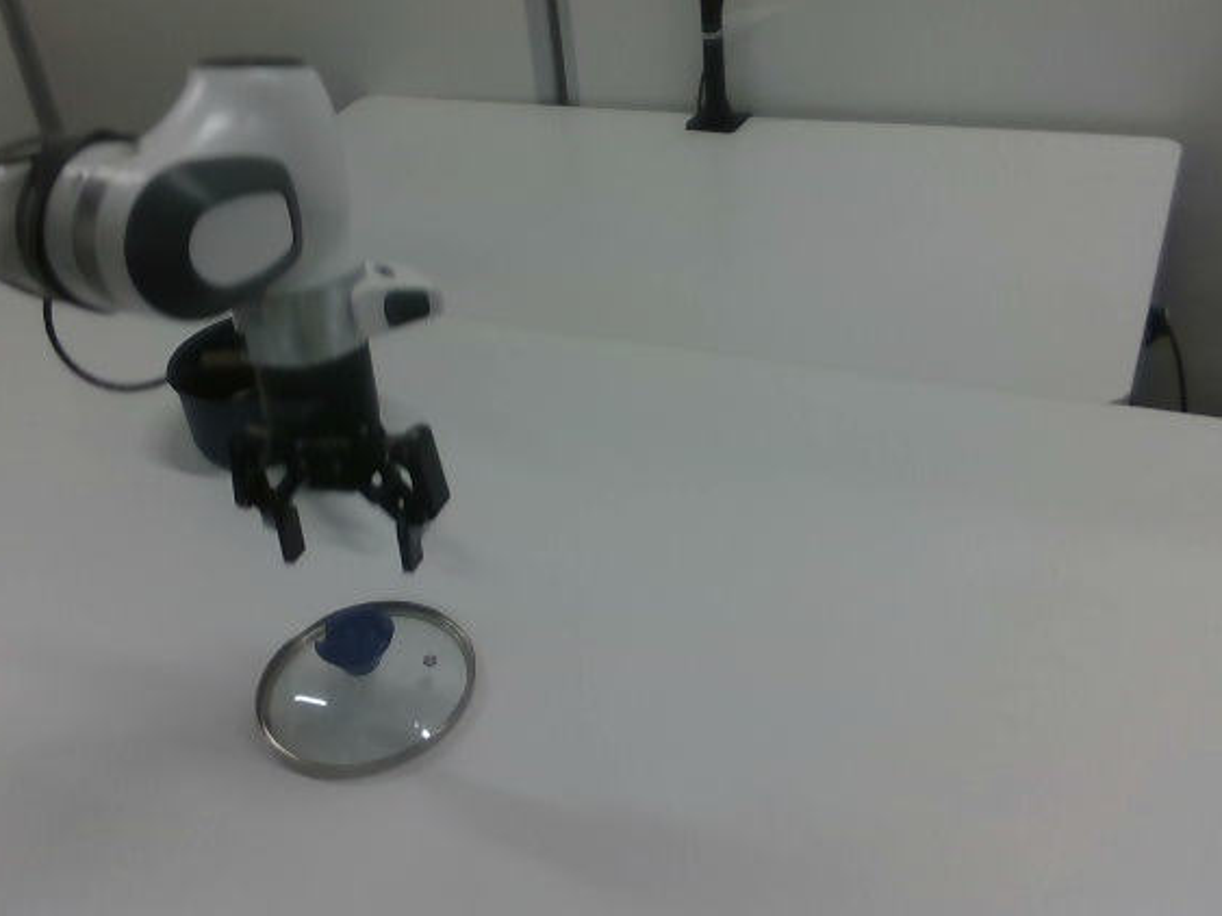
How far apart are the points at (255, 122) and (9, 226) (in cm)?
15.1
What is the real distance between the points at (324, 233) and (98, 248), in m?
0.139
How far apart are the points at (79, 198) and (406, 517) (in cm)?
29.5
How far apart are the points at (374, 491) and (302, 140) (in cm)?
23.7
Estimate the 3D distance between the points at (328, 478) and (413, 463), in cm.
6.7
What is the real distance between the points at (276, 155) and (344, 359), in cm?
14.5
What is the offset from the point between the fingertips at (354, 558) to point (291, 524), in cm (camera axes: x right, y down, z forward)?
-4.5, -2.4, 0.3
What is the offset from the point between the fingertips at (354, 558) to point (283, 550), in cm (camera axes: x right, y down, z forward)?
-5.0, -0.6, 0.2
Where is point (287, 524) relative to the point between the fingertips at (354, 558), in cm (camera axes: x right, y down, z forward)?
-4.7, -2.5, -0.3
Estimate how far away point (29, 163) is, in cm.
75.1
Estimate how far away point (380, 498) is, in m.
0.868
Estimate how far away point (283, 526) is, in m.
0.914
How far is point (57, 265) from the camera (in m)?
0.736
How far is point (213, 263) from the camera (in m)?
0.712
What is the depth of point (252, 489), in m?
0.907
